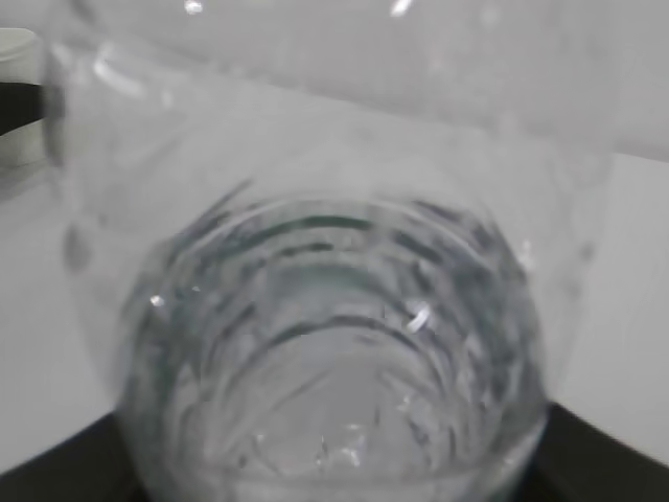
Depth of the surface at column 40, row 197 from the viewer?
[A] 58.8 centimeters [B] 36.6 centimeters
B
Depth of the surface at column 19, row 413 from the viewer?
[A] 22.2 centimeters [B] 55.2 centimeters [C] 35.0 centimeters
A
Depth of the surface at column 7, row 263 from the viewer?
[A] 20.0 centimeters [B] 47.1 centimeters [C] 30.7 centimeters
C
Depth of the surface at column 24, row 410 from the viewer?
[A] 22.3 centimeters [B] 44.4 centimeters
A
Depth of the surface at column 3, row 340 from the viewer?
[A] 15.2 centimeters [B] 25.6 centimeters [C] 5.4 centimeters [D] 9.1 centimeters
B
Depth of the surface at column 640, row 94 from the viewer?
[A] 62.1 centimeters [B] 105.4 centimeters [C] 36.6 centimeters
C
